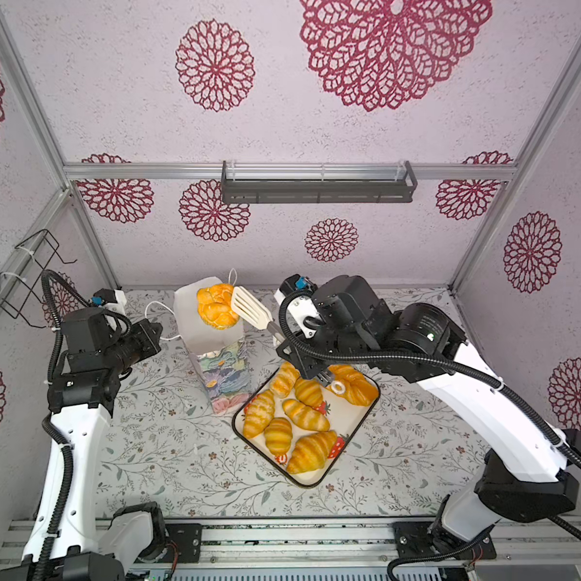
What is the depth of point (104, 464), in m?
0.86
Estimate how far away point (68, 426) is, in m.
0.47
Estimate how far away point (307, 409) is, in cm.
92.0
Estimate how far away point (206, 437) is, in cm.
91.1
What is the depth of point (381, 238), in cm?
114.5
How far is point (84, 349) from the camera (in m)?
0.54
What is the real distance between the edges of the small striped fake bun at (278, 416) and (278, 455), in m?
0.09
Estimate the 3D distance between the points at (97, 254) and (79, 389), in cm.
75.7
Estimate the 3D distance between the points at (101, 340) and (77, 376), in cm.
7.1
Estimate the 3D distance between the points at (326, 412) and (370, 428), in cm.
11.7
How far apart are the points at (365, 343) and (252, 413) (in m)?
0.54
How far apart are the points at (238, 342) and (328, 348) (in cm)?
32.1
